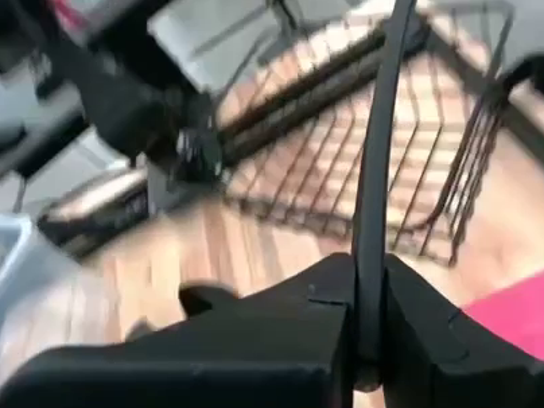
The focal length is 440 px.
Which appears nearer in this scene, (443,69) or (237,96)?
(443,69)

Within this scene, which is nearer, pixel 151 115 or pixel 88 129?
pixel 151 115

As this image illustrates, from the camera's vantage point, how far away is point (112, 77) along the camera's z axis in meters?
0.51

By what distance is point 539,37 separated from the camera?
1.52 meters

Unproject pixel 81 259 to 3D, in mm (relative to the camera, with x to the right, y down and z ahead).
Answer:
(-276, 81, 672)

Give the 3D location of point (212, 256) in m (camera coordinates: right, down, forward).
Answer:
(-0.070, 0.063, 0.537)

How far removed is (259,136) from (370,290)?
522mm

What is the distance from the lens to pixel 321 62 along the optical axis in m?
0.62

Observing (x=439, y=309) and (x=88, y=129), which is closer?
(x=439, y=309)

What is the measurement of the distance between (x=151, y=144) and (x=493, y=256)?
1.358 feet

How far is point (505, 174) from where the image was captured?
1.266 ft

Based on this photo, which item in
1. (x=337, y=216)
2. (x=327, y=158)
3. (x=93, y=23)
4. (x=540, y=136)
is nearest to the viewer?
(x=540, y=136)

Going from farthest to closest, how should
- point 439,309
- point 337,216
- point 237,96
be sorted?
point 237,96, point 337,216, point 439,309

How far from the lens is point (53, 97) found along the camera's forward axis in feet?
3.04

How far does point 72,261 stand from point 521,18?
71.42 inches

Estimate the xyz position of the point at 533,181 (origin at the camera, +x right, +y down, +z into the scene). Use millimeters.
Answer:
(235, -20, 368)

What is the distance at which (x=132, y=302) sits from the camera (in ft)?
1.86

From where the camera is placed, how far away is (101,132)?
1.702 feet

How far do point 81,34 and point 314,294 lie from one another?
858 mm

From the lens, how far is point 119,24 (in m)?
0.80

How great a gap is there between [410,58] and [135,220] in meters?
0.43

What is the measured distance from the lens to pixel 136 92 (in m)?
0.52

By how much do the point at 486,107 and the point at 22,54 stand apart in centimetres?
41.2
